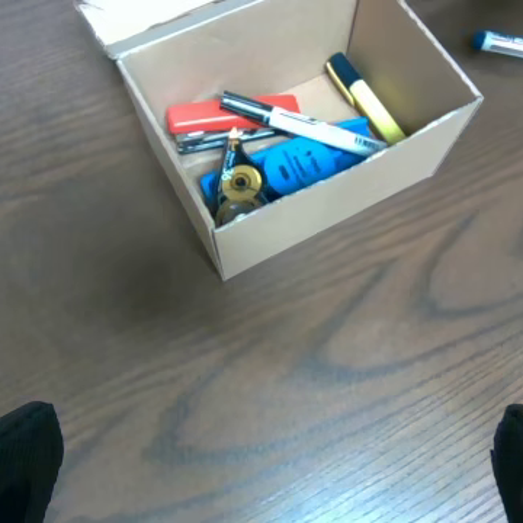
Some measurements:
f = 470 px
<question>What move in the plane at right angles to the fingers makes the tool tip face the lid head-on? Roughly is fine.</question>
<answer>5 inches to the left, 3 inches up</answer>
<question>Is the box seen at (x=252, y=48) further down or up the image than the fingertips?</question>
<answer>Up</answer>
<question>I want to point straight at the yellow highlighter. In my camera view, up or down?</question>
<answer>Up</answer>
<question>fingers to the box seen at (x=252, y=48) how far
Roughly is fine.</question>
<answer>12 inches</answer>
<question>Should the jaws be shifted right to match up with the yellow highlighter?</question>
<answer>Yes</answer>
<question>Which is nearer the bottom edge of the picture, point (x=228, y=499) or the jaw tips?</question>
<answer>Point (x=228, y=499)</answer>
